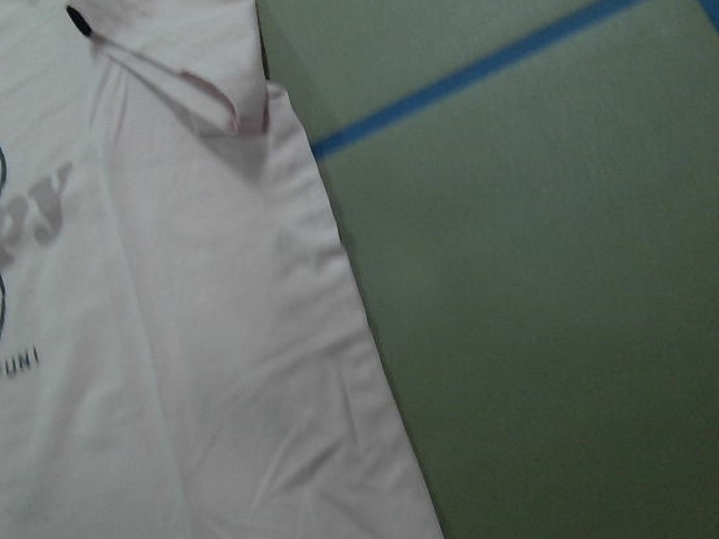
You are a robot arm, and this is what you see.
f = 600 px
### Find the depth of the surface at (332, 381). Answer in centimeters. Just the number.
26.6

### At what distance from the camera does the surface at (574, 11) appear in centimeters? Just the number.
26.0

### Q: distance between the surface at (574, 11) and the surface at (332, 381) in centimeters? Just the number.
19.2

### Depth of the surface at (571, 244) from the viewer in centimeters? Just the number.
24.3

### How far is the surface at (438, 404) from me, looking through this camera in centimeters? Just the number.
24.9

